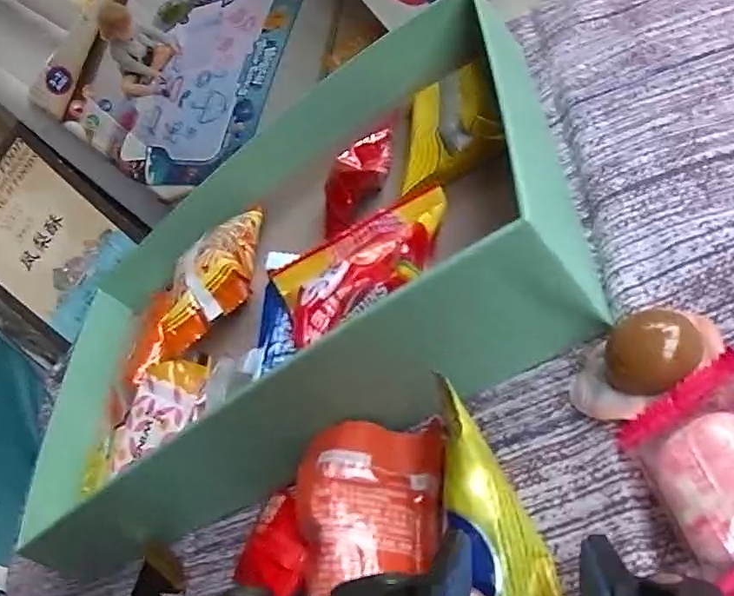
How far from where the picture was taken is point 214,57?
550mm

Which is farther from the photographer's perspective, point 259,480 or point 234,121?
point 234,121

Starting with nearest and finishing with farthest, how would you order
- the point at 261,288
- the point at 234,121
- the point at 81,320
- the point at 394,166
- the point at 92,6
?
the point at 394,166
the point at 261,288
the point at 92,6
the point at 234,121
the point at 81,320

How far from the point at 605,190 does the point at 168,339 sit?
268 millimetres

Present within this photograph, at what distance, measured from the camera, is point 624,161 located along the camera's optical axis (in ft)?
0.81

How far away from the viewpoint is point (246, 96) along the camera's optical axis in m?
0.58

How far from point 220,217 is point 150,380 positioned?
0.14 metres

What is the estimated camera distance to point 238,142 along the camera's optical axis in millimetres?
614

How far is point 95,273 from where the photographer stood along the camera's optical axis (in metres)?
0.70

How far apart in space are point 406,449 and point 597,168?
138mm

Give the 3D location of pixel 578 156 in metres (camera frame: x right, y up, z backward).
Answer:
(0.089, 0.063, -0.266)

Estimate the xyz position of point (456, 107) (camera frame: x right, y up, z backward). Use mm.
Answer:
(42, 99, -322)

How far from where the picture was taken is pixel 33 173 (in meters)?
0.65

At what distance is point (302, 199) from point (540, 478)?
0.965ft

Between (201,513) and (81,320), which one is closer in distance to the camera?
(201,513)

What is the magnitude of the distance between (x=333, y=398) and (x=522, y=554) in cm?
11.4

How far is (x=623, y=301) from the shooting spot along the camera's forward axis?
0.678 ft

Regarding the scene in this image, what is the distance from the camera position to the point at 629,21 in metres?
0.32

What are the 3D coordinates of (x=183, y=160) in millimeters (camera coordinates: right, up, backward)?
(-189, 140, -628)

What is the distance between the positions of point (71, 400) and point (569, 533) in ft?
1.31

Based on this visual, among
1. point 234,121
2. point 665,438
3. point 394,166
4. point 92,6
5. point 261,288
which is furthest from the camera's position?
point 234,121

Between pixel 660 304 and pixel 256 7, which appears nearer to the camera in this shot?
pixel 660 304

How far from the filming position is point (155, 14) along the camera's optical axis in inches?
20.40
